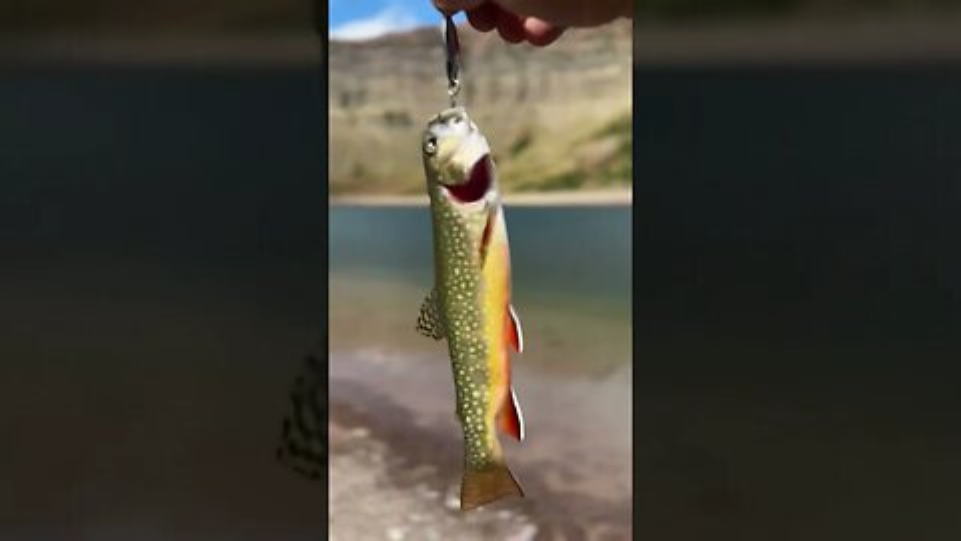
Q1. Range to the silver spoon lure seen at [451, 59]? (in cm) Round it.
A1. Looks like 92 cm.

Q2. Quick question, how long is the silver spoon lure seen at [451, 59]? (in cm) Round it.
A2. 5 cm or so.

